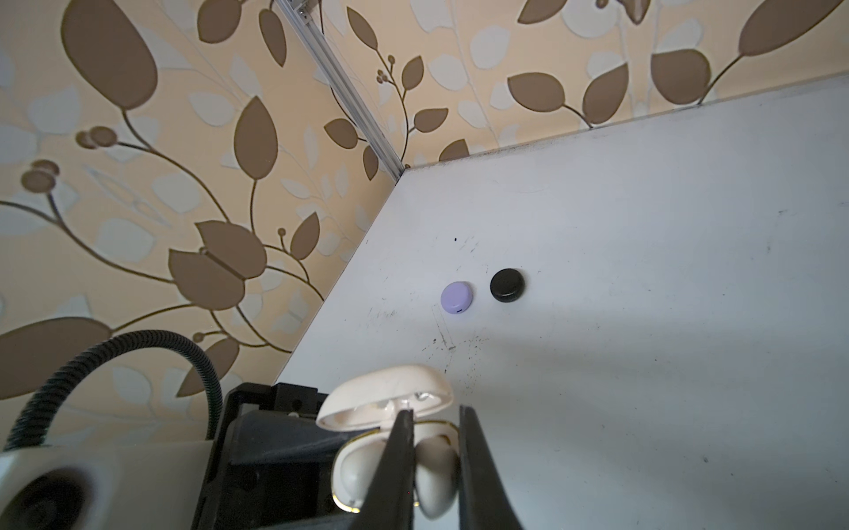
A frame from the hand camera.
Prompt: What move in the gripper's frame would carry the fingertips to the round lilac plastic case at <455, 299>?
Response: right: 35 mm, down: 166 mm and forward: 310 mm

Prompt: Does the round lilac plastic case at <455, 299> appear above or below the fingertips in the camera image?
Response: above

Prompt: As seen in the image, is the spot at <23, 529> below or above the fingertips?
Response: below

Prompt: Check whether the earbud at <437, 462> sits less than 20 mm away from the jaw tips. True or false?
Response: true

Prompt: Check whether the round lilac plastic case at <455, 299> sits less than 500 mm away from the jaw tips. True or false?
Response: true

